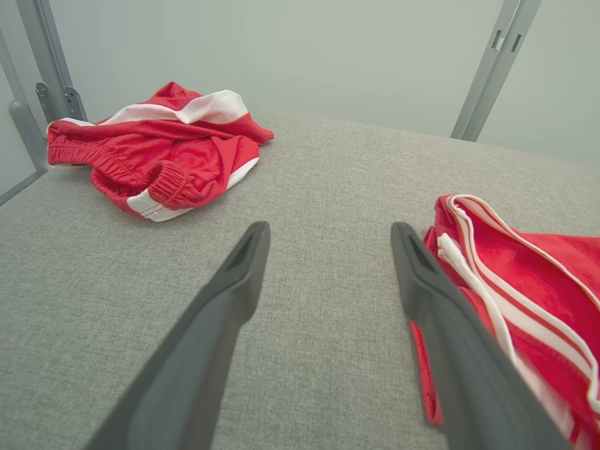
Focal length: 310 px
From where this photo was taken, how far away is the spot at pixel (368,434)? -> 153 mm
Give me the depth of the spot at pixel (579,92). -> 634 mm
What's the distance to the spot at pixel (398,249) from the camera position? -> 93 mm
